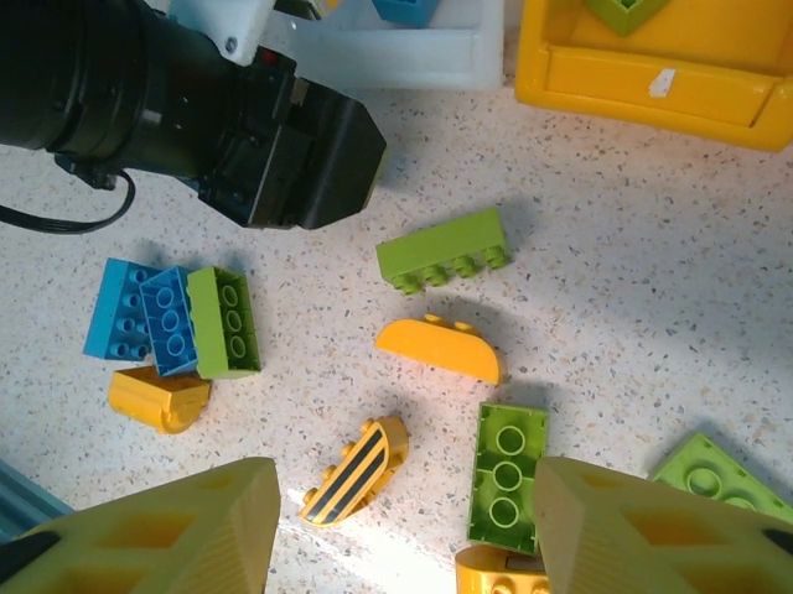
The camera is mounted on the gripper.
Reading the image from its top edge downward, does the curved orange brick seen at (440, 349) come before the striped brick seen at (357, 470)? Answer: yes
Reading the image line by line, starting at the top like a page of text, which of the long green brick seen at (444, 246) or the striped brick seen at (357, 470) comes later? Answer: the striped brick
